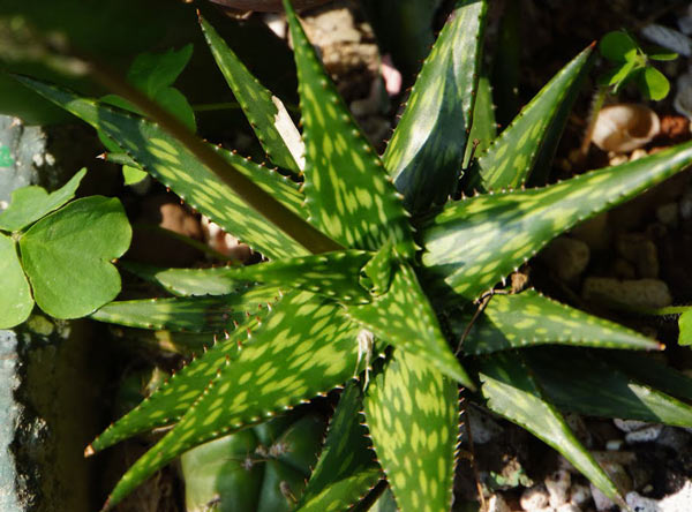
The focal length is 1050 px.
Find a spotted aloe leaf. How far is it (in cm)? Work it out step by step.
Position in the image: (180, 170)
Edge pixels: (21, 77), (305, 253)
Size in pixels = sqrt((305 - 21)**2 + (253 - 77)**2) = 334 px
Actual size ~ 7.9 cm
Distance from the camera = focal length * actual size / size in pixels = 1050 * 7.9 / 334 = 24.8 cm
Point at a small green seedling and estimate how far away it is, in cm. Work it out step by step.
Position in the image: (626, 74)
Edge pixels: (581, 155), (655, 49)
Size in pixels = sqrt((655 - 581)**2 + (155 - 49)**2) = 129 px
Actual size ~ 3.7 cm
Distance from the camera = focal length * actual size / size in pixels = 1050 * 3.7 / 129 = 30.1 cm
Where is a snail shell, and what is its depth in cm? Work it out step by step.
Position in the image: (625, 127)
Edge pixels: (593, 134), (659, 120)
Size in pixels = sqrt((659 - 593)**2 + (134 - 120)**2) = 67 px
Actual size ~ 2.2 cm
Distance from the camera = focal length * actual size / size in pixels = 1050 * 2.2 / 67 = 34.5 cm
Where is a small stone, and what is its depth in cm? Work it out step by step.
Position in the image: (626, 292)
Edge pixels: (581, 288), (671, 296)
Size in pixels = sqrt((671 - 581)**2 + (296 - 288)**2) = 90 px
Actual size ~ 2.8 cm
Distance from the camera = focal length * actual size / size in pixels = 1050 * 2.8 / 90 = 32.7 cm
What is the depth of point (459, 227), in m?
0.235
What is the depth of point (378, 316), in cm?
22.8
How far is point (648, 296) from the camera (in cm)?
32.3
